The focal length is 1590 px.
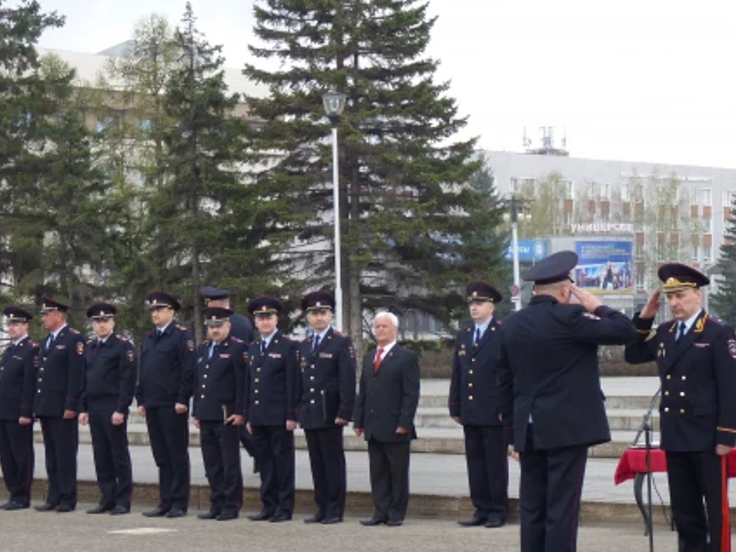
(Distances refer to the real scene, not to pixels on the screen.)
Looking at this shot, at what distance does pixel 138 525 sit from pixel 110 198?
44245 mm

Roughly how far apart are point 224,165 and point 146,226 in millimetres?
3519

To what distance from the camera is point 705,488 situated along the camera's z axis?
9.72 meters

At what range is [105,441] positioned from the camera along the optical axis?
15624 millimetres

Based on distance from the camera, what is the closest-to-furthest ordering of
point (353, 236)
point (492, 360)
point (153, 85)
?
point (492, 360), point (353, 236), point (153, 85)

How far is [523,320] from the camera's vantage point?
903cm

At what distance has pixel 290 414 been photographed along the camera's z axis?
580 inches

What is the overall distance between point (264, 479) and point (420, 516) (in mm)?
1502

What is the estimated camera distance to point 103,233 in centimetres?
5515

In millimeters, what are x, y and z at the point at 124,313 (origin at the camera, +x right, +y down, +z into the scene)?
(-8413, 1287, 54780)

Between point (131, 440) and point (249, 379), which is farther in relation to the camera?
point (131, 440)

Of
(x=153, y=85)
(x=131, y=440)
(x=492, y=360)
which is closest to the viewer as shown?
(x=492, y=360)

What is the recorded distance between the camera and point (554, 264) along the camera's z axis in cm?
903

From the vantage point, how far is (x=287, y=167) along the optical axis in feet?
169

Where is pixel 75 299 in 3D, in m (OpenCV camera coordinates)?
(-10.22, 0.82, 55.45)

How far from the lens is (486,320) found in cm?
1387

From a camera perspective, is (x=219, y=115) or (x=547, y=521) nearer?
(x=547, y=521)

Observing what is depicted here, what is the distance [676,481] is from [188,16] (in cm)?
4918

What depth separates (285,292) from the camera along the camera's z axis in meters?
50.4

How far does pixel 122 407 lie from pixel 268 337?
1691 millimetres

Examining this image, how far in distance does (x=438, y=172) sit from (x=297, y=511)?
3478cm

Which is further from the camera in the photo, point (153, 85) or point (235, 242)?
point (153, 85)

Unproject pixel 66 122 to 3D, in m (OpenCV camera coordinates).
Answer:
(-10.19, -5.20, 53.78)
